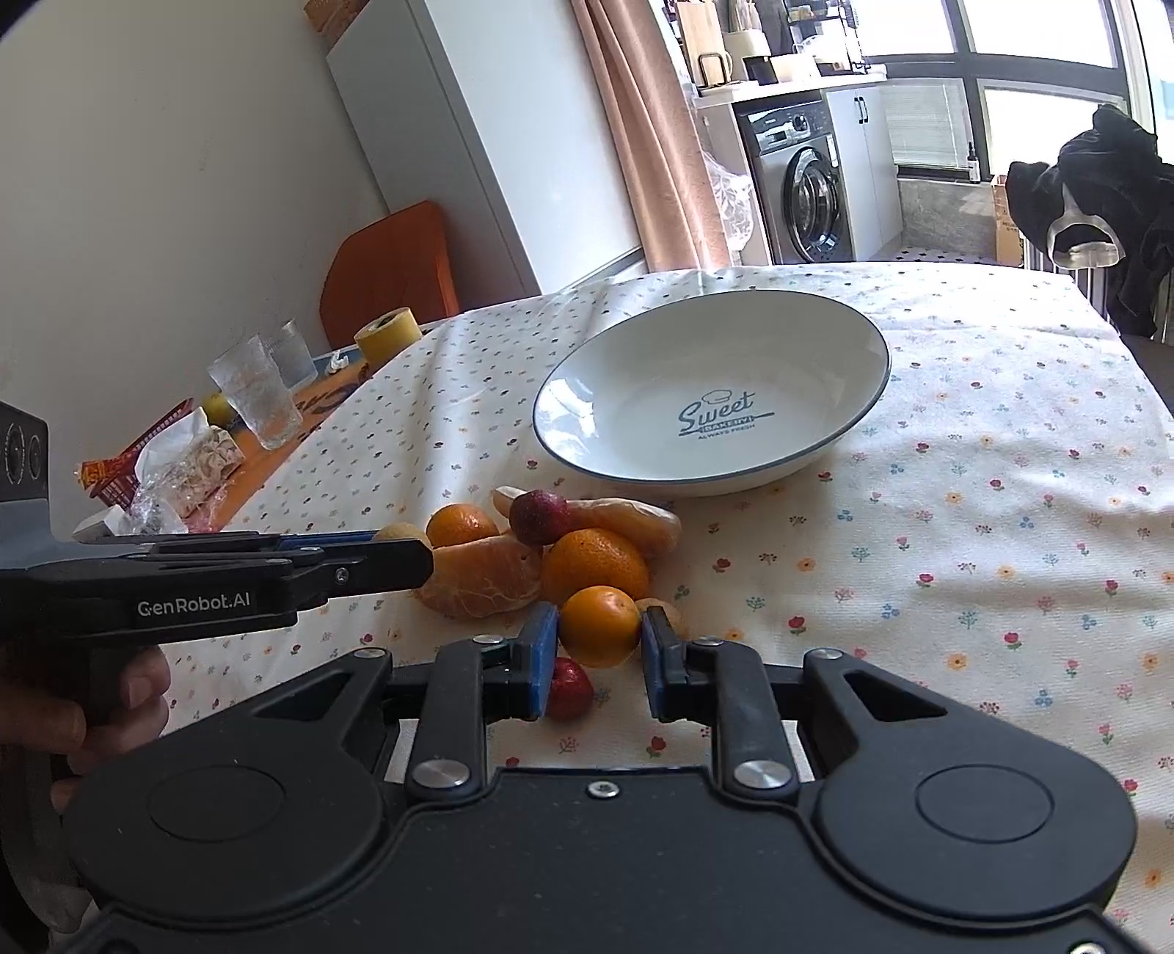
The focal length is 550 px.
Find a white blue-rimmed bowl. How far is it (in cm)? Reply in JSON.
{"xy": [706, 395], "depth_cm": 33.7}
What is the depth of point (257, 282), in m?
1.131
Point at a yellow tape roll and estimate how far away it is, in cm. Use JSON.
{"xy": [393, 332], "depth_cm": 61.2}
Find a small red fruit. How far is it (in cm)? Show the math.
Location: (540, 514)
Edge pixels: (511, 528), (570, 507)
Size in pixels = √((570 - 511)² + (528 - 507)²) = 63 px
Real size ≈ 2.7 cm
Depth = focal length · real size / size in pixels = 550 · 2.7 / 63 = 23.6 cm
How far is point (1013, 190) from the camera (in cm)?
74.6
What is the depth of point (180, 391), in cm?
105.1
